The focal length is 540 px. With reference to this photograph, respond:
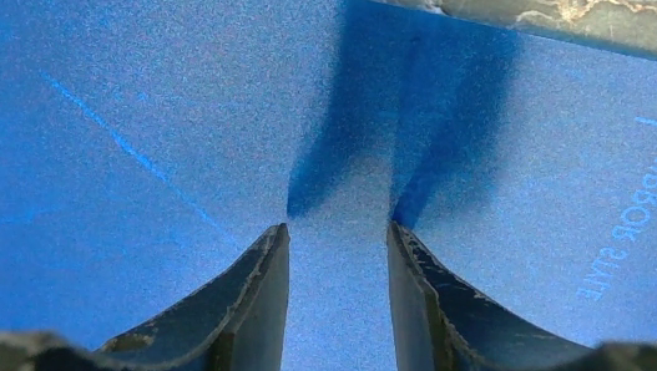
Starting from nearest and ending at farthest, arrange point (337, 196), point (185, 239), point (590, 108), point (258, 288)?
point (258, 288) < point (590, 108) < point (337, 196) < point (185, 239)

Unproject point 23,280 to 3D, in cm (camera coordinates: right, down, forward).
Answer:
(-11.1, 3.5, 20.0)

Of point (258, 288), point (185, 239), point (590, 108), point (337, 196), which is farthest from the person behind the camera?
point (185, 239)

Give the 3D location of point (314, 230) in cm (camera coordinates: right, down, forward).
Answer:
(-0.4, 1.3, 15.7)

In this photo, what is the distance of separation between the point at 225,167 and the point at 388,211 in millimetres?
46

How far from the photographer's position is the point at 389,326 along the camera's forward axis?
0.175 meters

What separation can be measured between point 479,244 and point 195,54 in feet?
0.293

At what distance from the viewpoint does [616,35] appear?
10.8 cm

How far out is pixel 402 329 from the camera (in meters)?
0.113

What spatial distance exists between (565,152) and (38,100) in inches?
5.45

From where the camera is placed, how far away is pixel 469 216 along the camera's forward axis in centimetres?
14.2

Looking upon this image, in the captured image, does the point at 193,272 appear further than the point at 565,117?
Yes

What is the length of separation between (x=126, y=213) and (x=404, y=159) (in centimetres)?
8.9

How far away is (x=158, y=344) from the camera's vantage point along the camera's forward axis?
0.073m

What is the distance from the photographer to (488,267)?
15.1 cm

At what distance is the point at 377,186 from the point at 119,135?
7.2 centimetres

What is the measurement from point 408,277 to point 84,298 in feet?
0.465

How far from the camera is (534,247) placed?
0.144 meters

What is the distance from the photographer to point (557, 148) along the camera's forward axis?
4.94 inches

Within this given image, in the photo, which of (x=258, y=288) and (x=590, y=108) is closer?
(x=258, y=288)

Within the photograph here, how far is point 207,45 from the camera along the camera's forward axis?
12.9 cm

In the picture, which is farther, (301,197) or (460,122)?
(301,197)

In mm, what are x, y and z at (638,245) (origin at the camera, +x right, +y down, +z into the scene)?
(80, 16, 137)
